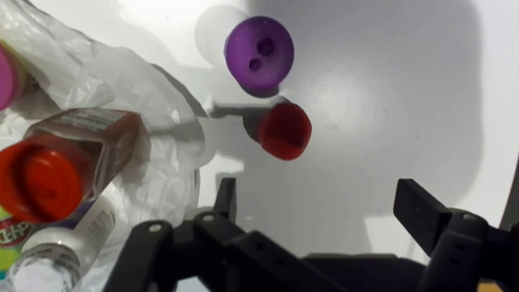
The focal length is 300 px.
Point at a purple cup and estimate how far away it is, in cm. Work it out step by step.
Pixel: (258, 53)
Edges: (234, 28), (284, 78)
Span in pixels = sqrt((284 - 234)^2 + (78 - 28)^2) = 71 px
Physical span: about 4.4 cm
Distance = focal length * physical span / span in pixels = 300 * 4.4 / 71 = 18.6 cm
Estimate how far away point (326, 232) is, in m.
0.312
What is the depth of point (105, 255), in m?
0.270
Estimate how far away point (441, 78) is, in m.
0.270
